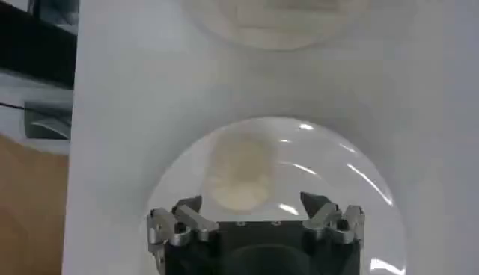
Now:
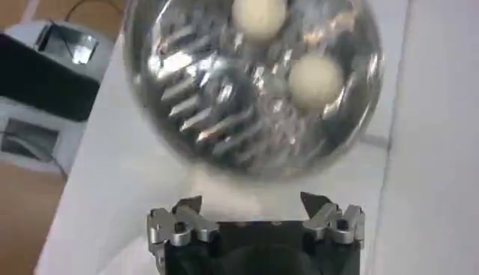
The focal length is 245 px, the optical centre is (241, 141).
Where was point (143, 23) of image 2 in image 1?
out of view
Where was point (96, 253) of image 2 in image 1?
[133, 193]
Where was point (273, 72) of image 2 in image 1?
out of view
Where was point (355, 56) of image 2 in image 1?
out of view
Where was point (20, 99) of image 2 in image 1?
[22, 69]
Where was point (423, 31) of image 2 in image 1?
out of view
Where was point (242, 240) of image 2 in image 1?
on the gripper
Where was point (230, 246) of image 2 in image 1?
on the gripper
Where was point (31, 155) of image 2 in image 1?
[56, 137]
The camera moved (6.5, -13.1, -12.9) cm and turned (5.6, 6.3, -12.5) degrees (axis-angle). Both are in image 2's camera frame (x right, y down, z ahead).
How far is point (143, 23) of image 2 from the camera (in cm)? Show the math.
Same point in image 1: out of view, so can't triangulate
Depth: about 28.2 cm
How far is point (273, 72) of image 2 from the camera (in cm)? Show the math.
Same point in image 1: out of view, so can't triangulate
Depth: about 34.0 cm
